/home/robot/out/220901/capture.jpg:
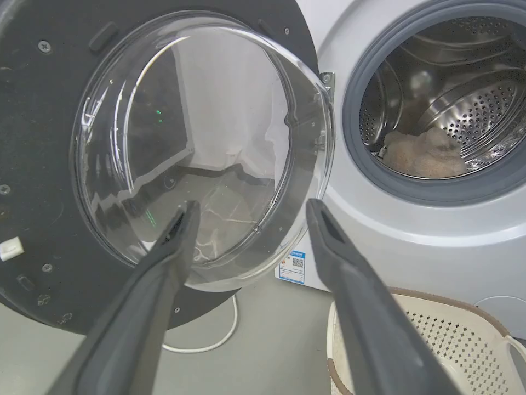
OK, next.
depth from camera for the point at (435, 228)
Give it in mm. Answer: 525 mm.
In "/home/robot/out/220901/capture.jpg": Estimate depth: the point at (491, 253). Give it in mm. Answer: 491 mm.
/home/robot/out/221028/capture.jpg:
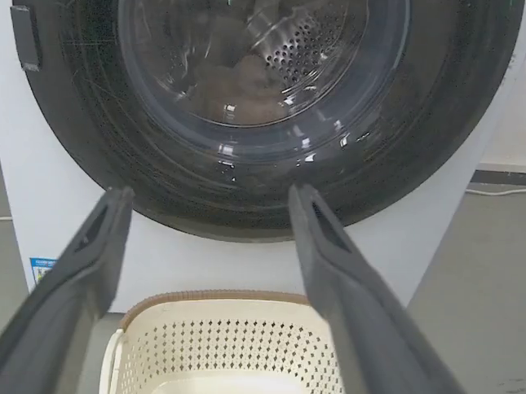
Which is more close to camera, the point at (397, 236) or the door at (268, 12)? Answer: The door at (268, 12).
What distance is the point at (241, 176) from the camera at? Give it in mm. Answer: 488 mm.
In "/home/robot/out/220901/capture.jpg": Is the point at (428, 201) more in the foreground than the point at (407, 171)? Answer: Yes.
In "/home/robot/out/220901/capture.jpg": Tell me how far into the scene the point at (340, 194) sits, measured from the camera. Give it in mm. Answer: 564 mm.
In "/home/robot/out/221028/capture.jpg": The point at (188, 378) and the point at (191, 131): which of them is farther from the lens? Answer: The point at (188, 378).
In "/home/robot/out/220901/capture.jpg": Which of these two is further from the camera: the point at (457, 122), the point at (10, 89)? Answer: The point at (457, 122).
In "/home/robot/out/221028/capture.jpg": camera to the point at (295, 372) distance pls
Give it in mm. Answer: 611 mm.
